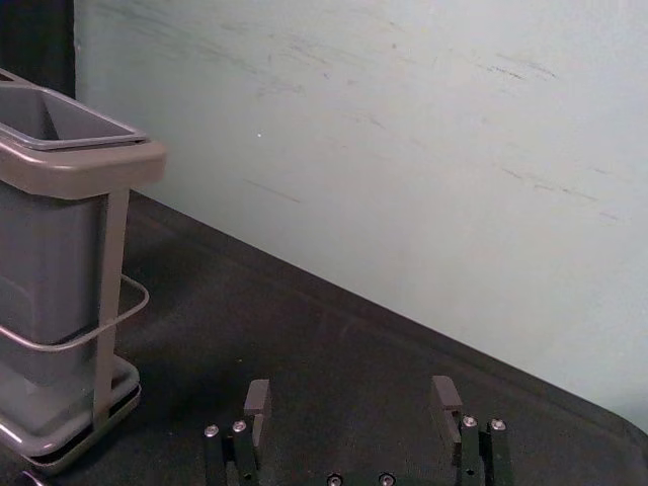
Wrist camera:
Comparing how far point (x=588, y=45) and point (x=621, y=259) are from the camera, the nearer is point (x=588, y=45).
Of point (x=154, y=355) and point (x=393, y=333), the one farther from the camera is point (x=393, y=333).
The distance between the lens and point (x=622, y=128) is 54 centimetres.
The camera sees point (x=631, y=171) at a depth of 56 centimetres.
